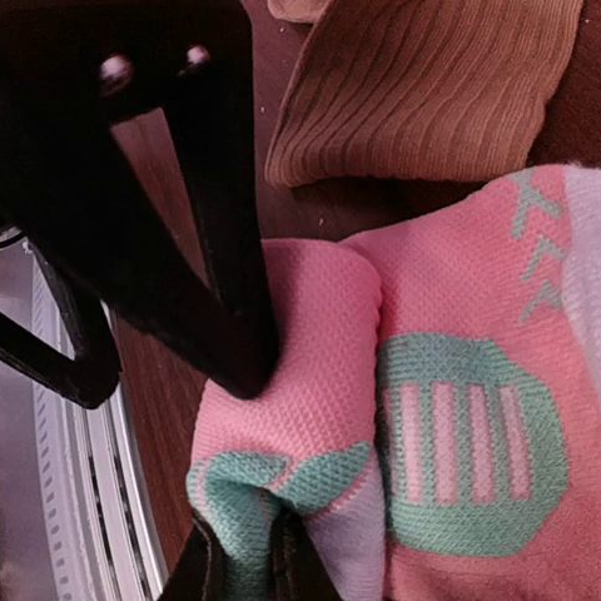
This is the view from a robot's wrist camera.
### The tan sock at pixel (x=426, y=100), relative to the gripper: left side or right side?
The answer is right.

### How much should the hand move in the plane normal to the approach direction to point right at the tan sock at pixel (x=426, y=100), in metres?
You'd move 0.044 metres right and 0.095 metres up.

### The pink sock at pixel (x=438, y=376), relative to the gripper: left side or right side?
The answer is right.

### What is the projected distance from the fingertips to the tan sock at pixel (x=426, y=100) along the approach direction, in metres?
0.043 metres in the pointing direction.

